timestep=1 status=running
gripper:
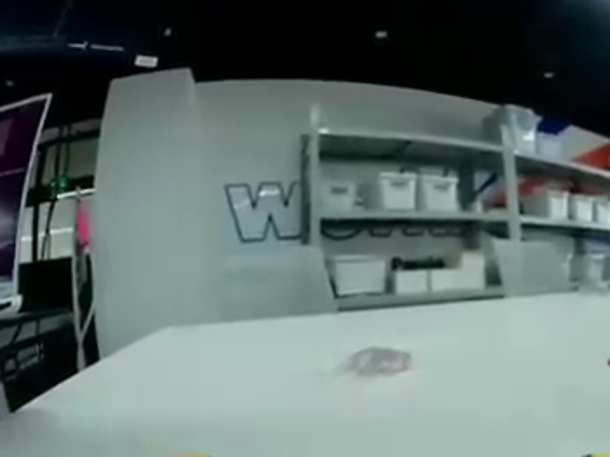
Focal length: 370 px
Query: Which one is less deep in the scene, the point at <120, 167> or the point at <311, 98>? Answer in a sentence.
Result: It's the point at <120, 167>.
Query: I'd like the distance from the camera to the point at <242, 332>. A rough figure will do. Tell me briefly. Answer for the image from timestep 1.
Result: Roughly 3 feet from the viewpoint.
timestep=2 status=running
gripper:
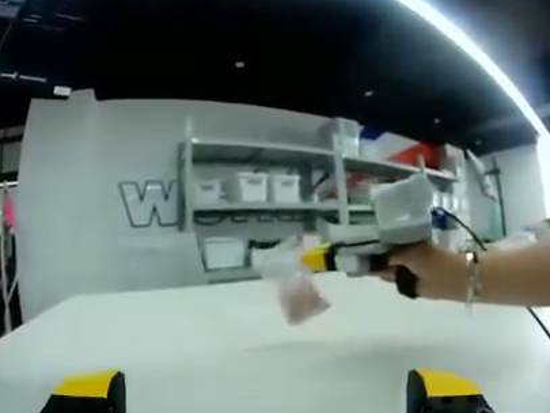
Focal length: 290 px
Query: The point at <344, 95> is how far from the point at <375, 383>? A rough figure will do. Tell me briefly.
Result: About 12 feet.
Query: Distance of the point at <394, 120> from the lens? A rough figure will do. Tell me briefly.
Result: Approximately 13 feet.
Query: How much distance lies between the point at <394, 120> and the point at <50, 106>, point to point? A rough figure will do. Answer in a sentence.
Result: I get 14 feet.
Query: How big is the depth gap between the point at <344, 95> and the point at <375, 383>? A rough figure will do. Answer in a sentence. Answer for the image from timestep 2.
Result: My estimate is 10 feet.
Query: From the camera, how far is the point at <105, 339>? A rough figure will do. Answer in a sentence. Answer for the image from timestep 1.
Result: It's about 8 feet away.
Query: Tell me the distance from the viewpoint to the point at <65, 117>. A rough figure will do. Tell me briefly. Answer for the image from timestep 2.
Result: Somewhere near 7 feet.
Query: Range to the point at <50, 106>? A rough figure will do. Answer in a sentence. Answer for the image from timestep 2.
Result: It's 7 feet away.
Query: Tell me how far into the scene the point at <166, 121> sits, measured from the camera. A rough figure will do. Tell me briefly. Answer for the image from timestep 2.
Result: 9 feet, roughly.
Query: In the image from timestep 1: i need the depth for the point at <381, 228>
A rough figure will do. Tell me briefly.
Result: Depth: 10 feet.
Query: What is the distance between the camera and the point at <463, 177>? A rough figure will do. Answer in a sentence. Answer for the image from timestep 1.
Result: It's 10 feet away.
